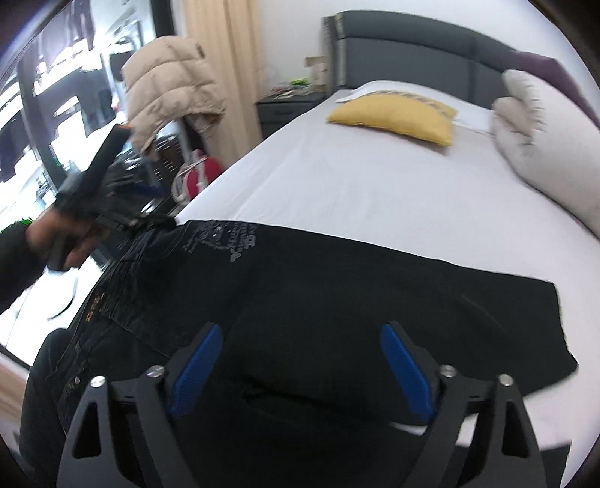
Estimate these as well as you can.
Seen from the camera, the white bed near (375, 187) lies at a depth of 456mm.
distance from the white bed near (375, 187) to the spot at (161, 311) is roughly 457mm
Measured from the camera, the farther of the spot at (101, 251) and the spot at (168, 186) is the spot at (168, 186).
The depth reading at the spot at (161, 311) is 267mm.
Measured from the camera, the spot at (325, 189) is 461mm away.
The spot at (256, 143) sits 1671mm from the camera.
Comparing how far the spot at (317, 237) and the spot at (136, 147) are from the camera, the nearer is the spot at (317, 237).
